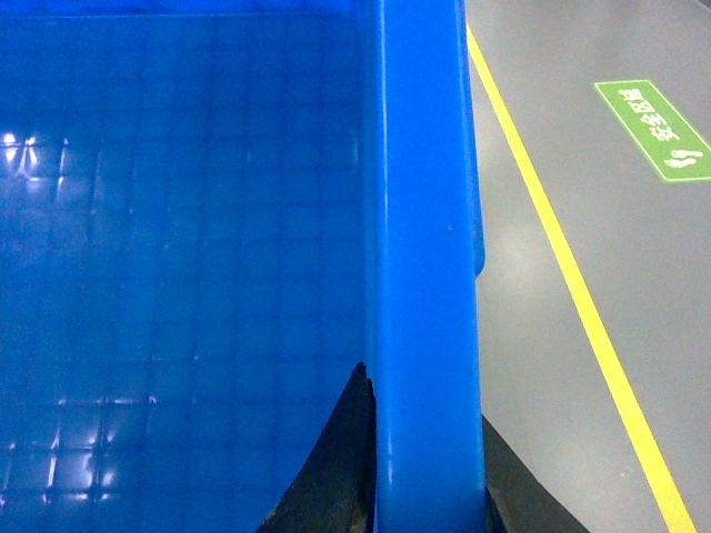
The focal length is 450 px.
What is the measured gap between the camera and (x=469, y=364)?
0.229 feet

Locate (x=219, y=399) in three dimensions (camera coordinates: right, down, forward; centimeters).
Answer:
(-7.2, 6.2, 22.1)

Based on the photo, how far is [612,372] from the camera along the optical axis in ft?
3.979

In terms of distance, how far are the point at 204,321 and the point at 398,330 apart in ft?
0.599

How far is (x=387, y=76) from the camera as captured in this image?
0.262 feet

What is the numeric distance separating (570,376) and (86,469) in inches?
47.89

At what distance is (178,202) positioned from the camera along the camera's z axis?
24.5 centimetres

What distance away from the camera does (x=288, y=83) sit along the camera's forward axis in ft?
0.857

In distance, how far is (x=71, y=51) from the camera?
0.264 m

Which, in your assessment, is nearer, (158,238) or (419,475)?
(419,475)

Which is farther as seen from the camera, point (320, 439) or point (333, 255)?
point (333, 255)

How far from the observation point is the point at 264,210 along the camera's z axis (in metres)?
0.244

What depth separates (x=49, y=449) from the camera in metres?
0.216

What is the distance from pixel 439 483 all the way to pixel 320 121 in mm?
228

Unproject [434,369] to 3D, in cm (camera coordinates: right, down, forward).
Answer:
(1.1, 1.5, 7.0)

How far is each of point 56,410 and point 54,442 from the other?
0.015 meters

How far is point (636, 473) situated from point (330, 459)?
1312 millimetres

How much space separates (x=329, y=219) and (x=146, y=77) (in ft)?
0.466

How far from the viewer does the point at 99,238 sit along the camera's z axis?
241 millimetres

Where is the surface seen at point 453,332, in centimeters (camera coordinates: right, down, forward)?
(1.4, 0.9, 7.1)

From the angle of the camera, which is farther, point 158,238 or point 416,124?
point 158,238
